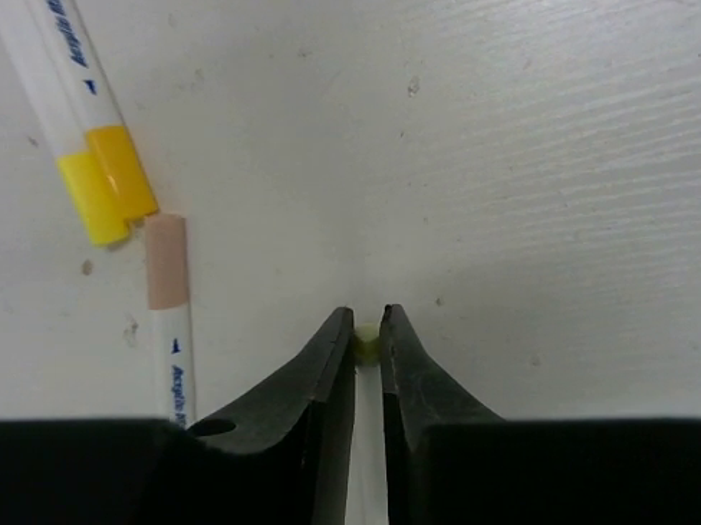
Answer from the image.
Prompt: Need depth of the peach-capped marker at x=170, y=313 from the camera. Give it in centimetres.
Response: 19.0

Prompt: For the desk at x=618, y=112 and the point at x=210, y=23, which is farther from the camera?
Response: point at x=210, y=23

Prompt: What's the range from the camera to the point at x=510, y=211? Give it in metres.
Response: 0.160

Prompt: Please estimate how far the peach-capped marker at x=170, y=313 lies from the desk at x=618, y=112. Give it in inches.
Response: 5.9

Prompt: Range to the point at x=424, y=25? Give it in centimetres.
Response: 15.6

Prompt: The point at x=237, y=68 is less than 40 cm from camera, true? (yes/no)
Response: Yes

